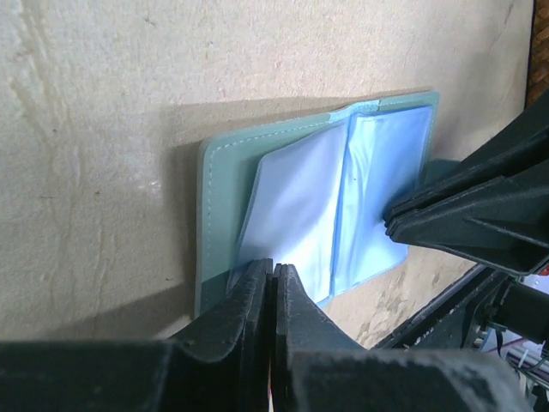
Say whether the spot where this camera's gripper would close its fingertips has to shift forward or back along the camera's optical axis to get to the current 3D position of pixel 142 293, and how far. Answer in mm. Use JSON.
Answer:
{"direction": "back", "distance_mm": 24}

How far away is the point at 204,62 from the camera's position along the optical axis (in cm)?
11.3

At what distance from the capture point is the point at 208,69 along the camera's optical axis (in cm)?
11.4

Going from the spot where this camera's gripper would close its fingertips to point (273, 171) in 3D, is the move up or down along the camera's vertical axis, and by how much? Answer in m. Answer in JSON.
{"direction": "up", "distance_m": 0.038}

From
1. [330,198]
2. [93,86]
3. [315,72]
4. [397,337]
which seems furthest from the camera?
[397,337]

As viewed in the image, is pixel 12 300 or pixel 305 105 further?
pixel 305 105

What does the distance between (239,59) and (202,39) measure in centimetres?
1.5

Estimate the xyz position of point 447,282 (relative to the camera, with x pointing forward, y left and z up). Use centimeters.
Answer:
(34.0, -16.3, -7.2)

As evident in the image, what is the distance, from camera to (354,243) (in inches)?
7.59

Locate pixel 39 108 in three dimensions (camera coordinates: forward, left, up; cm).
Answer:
(8.9, 5.5, 2.3)

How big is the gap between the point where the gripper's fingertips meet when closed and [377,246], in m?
0.085

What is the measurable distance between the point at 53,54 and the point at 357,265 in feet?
0.539

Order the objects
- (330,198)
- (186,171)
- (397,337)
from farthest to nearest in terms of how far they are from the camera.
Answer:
(397,337)
(330,198)
(186,171)

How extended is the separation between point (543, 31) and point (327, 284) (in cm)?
26.7

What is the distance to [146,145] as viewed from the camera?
0.358 ft

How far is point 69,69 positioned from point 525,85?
1.171ft

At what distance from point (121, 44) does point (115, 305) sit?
77mm

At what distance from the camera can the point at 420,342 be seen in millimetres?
334

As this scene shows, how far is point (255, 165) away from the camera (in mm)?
136

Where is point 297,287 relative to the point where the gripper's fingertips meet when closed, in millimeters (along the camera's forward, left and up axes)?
(-38, -7, 1)

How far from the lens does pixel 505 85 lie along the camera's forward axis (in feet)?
0.923

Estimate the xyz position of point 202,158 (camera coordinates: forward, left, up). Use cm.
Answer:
(12.1, 2.3, 1.5)

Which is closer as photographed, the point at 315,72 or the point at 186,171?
the point at 186,171

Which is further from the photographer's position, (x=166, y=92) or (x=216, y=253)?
(x=216, y=253)

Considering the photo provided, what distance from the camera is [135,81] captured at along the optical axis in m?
0.102

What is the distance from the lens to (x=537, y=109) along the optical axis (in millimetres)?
175
